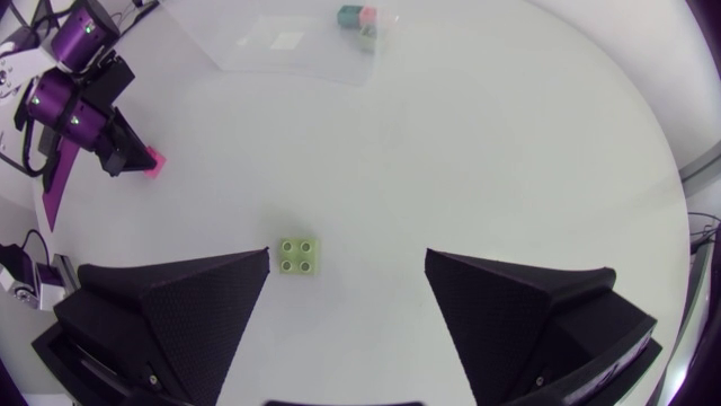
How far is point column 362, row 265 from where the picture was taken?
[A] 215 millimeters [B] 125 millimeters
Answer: [A]
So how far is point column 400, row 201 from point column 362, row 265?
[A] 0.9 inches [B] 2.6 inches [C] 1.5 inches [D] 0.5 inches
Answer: [B]
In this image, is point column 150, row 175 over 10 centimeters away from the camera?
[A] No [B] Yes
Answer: [B]
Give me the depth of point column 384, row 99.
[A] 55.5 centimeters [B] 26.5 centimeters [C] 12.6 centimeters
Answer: [B]
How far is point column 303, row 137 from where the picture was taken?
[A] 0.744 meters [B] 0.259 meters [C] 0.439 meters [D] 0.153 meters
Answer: [B]
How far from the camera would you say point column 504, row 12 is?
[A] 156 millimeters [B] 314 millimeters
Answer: [B]
